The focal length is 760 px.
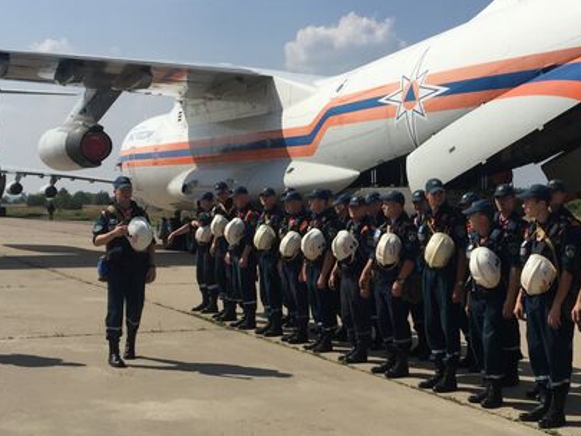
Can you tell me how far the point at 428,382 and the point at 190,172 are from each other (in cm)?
1181

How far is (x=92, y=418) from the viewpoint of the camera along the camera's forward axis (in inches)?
201

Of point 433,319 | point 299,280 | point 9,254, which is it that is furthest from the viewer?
point 9,254

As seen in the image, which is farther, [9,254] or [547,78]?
[9,254]

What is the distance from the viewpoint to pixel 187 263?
15793mm

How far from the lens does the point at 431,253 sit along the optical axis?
5926 millimetres

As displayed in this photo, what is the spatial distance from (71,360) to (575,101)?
18.5ft

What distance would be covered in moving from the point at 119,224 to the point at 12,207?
7958 centimetres

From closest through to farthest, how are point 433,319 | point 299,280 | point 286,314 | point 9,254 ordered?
point 433,319
point 299,280
point 286,314
point 9,254

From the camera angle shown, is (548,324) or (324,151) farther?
(324,151)

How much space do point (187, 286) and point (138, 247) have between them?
216 inches

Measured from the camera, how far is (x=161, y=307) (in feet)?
32.8

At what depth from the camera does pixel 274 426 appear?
4.91 m

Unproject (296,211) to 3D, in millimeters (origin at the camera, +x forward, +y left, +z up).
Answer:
(7995, -63, 68)

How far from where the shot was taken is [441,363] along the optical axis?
19.6 ft

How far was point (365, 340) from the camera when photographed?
6912 mm

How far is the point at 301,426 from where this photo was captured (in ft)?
16.1

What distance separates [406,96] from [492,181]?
1732 mm

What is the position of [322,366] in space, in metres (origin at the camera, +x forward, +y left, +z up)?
(6.75, -0.28, -1.31)

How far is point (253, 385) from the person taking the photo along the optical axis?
6045mm

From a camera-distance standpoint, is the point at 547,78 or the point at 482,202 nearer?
the point at 482,202

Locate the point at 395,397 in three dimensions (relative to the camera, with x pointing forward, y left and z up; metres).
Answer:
(5.64, -0.78, -1.34)

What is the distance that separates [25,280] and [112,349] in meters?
6.52
